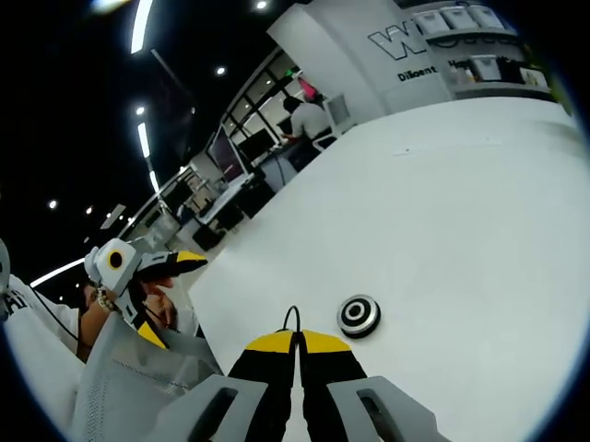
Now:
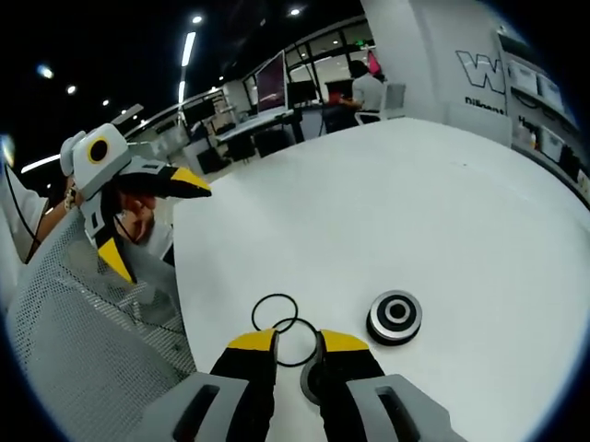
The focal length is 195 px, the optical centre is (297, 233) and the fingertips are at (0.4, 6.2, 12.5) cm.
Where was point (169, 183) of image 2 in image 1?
[176, 265]
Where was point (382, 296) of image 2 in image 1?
[343, 303]
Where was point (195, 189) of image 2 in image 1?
[196, 262]
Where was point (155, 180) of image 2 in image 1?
[165, 266]
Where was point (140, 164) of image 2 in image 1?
[149, 259]
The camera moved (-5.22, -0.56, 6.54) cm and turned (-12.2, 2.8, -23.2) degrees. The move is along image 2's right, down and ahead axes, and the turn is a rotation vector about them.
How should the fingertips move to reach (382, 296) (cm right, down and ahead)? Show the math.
Same point in image 1: (343, 303)
Lens distortion: too large to triangulate
Estimated depth ≈ 13.6 cm
Right of the camera ≈ 6.6 cm
Down from the camera ≈ 4.8 cm
From the fingertips = (right, down, depth) - fingertips = (6.6, 4.8, 13.6) - (0.4, 6.2, 12.5) = (6.2, -1.4, 1.1) cm
If I closed now, would that point be between the fingertips? no
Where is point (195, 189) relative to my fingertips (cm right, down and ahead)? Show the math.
Same point in image 1: (196, 262)
Lens distortion: too large to triangulate
Estimated depth ≈ 16.7 cm
Right of the camera ≈ -9.8 cm
Down from the camera ≈ -4.3 cm
From the fingertips = (right, down, depth) - fingertips = (-9.8, -4.3, 16.7) - (0.4, 6.2, 12.5) = (-10.2, -10.5, 4.2) cm
If I closed now, would that point be between the fingertips? no
